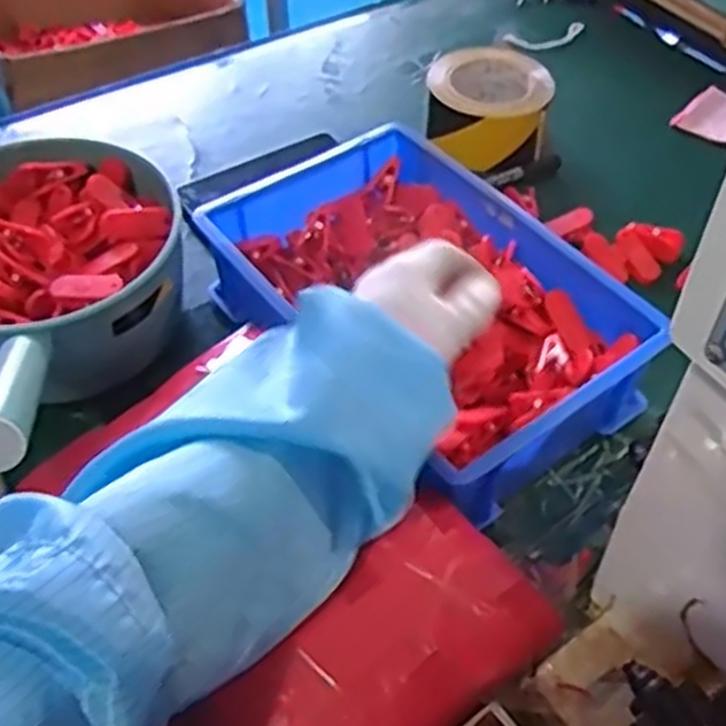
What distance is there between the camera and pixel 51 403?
0.629m

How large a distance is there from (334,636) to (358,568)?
0.038 meters

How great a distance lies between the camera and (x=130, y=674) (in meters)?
0.329

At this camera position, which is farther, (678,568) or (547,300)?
(547,300)

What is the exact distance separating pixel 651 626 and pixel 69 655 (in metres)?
0.315

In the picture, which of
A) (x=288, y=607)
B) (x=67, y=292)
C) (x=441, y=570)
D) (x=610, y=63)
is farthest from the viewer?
(x=610, y=63)

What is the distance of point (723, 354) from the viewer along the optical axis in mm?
310

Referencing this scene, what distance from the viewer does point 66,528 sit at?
35.0cm

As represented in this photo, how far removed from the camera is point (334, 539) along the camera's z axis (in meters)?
0.445

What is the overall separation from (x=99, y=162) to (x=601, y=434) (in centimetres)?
43.7

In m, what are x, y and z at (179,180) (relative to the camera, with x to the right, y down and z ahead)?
(-0.170, -0.169, 0.818)

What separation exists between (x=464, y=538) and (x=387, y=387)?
11.2 centimetres

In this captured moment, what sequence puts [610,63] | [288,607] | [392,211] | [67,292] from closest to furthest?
[288,607] → [67,292] → [392,211] → [610,63]

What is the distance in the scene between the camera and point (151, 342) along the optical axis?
635 mm

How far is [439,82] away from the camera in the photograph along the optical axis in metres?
0.820

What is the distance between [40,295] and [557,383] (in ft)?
1.162

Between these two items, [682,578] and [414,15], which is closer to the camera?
[682,578]

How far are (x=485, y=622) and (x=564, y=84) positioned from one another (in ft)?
2.298

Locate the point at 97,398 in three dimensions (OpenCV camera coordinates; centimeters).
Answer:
(-19.6, 2.6, 65.1)

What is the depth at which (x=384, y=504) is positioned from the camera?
0.450 meters

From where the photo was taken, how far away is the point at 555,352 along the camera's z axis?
587 mm

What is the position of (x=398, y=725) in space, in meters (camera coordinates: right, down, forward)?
(0.017, 0.179, 0.433)

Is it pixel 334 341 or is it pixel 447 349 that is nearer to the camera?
pixel 334 341
